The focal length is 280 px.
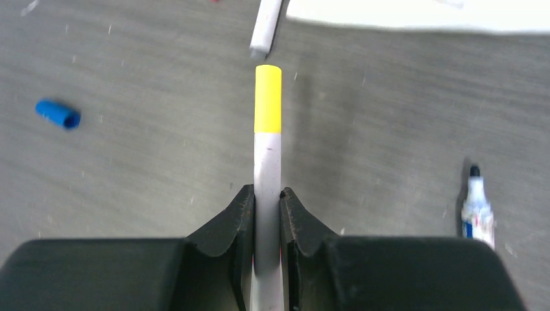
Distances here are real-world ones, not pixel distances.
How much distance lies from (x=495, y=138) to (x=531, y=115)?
21 mm

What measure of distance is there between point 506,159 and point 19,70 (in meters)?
0.373

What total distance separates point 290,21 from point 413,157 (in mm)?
115

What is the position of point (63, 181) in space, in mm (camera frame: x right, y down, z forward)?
(-185, 20, 247)

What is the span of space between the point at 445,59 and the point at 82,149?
0.276m

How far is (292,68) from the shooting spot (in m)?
0.182

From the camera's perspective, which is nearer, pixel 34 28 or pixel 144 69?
pixel 144 69

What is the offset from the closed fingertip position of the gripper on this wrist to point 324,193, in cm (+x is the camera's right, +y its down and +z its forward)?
(3.8, 0.5, 3.8)

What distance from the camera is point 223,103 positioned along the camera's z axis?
198 millimetres

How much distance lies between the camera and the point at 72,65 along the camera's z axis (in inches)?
8.99

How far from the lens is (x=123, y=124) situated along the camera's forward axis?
22.2 cm

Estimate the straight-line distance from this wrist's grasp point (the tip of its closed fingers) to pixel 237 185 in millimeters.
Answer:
58

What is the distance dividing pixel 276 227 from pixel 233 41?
0.436 ft

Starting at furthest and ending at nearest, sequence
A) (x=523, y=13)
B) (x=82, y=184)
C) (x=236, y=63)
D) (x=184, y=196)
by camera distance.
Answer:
1. (x=82, y=184)
2. (x=184, y=196)
3. (x=236, y=63)
4. (x=523, y=13)

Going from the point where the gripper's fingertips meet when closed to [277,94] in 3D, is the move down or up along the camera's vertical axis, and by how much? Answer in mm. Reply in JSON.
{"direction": "up", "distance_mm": 47}

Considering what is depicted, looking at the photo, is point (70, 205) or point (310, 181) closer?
point (310, 181)

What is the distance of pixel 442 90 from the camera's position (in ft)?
0.530

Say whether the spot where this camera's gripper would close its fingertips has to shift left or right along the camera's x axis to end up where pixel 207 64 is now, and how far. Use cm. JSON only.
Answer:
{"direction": "left", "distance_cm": 4.2}

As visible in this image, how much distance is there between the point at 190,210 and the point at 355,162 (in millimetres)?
128

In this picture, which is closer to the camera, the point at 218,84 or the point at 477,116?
the point at 477,116

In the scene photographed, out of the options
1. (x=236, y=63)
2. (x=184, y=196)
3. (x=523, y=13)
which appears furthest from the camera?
(x=184, y=196)

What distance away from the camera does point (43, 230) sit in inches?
10.27

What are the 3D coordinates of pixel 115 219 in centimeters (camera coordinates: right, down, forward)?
(-13.2, 5.2, 23.7)

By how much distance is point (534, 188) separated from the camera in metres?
0.156

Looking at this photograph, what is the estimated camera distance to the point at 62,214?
25.2 centimetres

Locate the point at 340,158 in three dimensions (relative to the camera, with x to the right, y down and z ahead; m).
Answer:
(0.045, 0.000, 0.182)

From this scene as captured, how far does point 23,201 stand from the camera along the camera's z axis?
263 millimetres
